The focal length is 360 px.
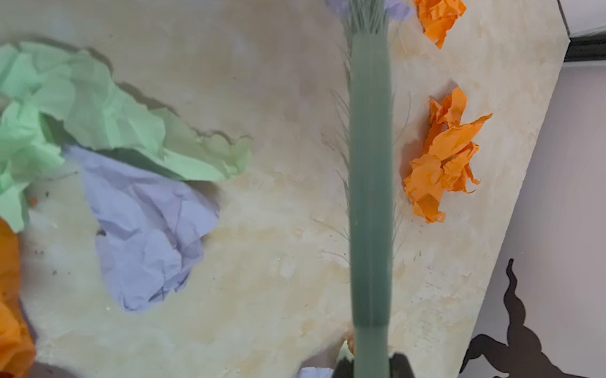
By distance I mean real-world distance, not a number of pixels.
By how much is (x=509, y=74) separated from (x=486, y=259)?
0.23 meters

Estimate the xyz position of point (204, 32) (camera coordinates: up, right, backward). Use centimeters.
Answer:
(8.7, -5.6, -22.4)

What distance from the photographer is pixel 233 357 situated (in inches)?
10.82

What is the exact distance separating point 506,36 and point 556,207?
27.4 cm

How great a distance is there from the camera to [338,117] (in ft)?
0.94

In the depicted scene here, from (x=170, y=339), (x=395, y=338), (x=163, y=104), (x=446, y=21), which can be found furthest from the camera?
(x=395, y=338)

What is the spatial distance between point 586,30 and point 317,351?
652 millimetres

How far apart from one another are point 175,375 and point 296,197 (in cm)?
13.1

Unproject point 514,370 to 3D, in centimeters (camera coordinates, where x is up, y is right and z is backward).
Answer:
(-24.3, 30.1, -47.9)

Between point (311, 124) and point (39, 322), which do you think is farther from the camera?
point (311, 124)

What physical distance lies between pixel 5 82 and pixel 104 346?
0.443 feet

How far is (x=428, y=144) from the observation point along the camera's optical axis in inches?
13.34

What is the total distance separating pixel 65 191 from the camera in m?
0.21

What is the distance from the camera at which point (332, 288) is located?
1.032ft

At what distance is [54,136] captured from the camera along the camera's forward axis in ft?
0.65

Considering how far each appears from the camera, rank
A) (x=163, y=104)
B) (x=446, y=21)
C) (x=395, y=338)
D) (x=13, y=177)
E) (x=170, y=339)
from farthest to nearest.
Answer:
(x=395, y=338), (x=446, y=21), (x=170, y=339), (x=163, y=104), (x=13, y=177)

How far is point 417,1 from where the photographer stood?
0.31m

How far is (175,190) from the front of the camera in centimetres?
22.8

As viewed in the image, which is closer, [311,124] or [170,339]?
[170,339]

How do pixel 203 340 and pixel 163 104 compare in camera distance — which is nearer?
pixel 163 104

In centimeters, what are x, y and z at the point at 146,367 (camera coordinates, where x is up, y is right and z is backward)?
(-10.0, -9.0, -24.4)

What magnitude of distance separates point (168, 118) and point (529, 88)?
1.540 ft

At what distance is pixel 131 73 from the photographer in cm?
21.0
